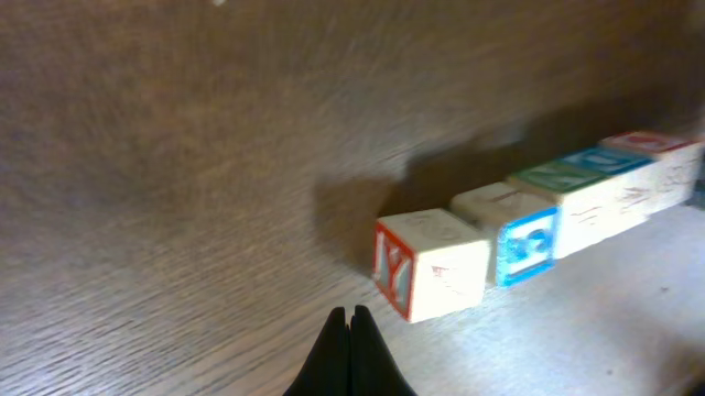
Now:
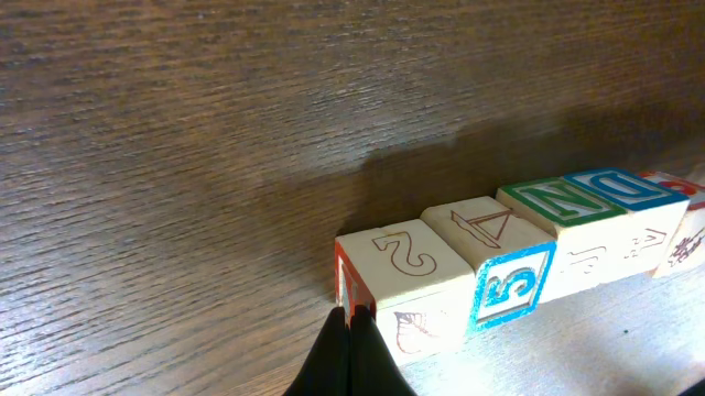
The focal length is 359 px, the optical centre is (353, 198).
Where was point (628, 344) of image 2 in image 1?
[670, 303]
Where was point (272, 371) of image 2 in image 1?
hidden
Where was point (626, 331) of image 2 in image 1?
[665, 290]
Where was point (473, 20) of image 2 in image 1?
[485, 54]
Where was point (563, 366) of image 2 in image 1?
[610, 327]
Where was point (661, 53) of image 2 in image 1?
[634, 48]
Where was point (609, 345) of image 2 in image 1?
[651, 304]
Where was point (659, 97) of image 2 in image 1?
[641, 81]
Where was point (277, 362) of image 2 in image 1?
hidden
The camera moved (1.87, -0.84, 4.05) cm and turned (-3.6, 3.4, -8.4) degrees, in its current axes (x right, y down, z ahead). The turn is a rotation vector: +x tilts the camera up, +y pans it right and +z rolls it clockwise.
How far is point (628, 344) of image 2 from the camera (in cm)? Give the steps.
In image 1: (670, 303)
Lens distortion: small
Without the rotation = (670, 303) rotated by (3.6, -3.4, 8.4) degrees = (613, 315)
Shift in y = 315 - 344 = -29 px
Pixels from centre = 315 - 198 = 117 px
Depth = (focal length * move down - pixels from centre * move ahead) / shift = (359 * (-0.84) - 117 * 4.05) / (-29) = (-301.56 - 473.85) / (-29) = -775.41 / (-29) = 26.7 cm
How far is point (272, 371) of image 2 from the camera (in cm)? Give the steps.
In image 1: hidden, so can't triangulate
Depth ≈ 12.9 cm
